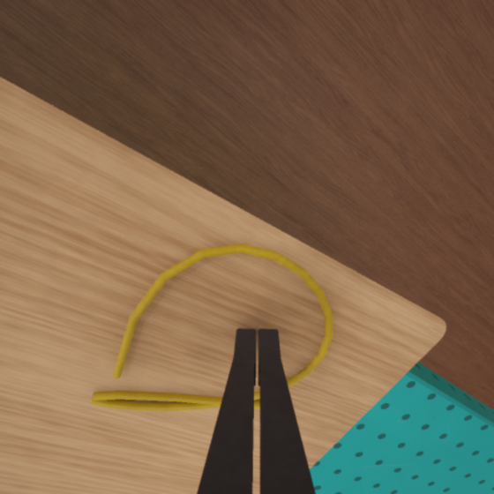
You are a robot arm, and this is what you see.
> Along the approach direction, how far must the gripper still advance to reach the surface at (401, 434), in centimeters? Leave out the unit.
2
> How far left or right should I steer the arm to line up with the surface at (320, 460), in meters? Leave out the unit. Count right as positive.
0.04
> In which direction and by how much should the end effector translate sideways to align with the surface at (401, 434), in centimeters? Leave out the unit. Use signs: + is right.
10
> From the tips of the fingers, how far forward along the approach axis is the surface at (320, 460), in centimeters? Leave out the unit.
1
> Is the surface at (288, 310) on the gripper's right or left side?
right
